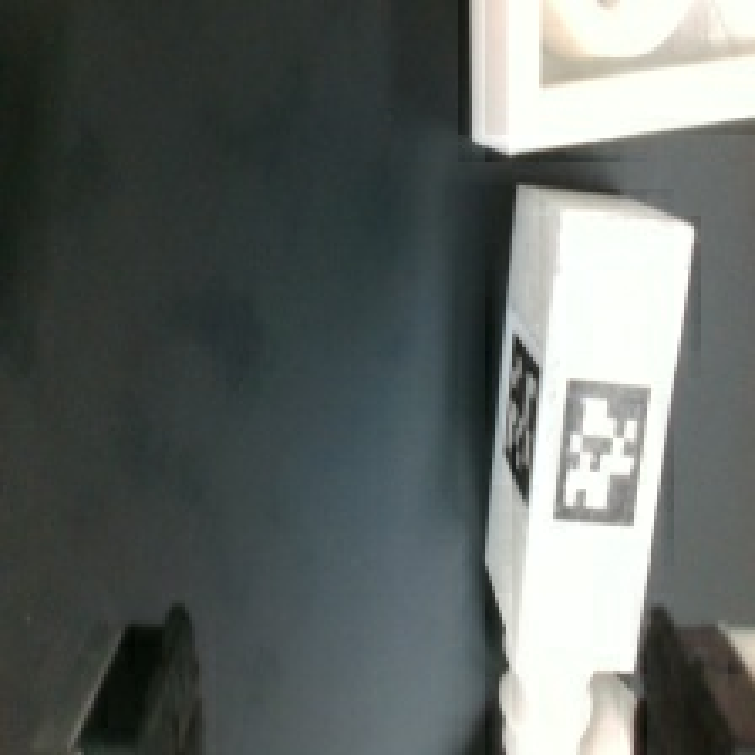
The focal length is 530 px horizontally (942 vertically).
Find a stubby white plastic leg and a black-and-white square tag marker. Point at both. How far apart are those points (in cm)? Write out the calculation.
Stubby white plastic leg: pixel (594, 284), depth: about 11.8 cm
Black-and-white square tag marker: pixel (605, 423), depth: about 12.4 cm
Gap across the image: about 1.8 cm
Depth gap = 12.4 - 11.8 = 0.6 cm
Distance = sqrt(gap across the image^2 + depth gap^2) = sqrt(1.8^2 + 0.6^2) = 1.9 cm
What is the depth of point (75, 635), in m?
0.153
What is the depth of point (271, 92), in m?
0.134
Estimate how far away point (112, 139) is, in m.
0.133
